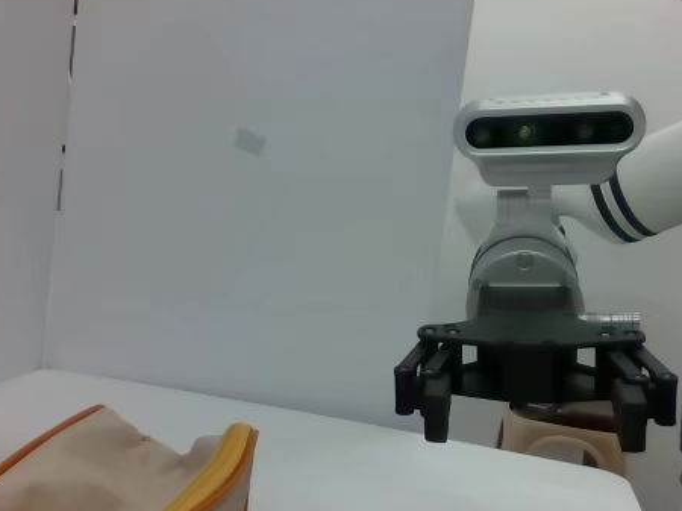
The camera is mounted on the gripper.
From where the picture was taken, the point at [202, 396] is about 902mm away.
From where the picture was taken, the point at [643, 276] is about 2303mm away.
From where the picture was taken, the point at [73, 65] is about 891mm away.
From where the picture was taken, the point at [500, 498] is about 731mm away.
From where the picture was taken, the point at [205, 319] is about 915mm away.
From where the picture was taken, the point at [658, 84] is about 2207mm away.
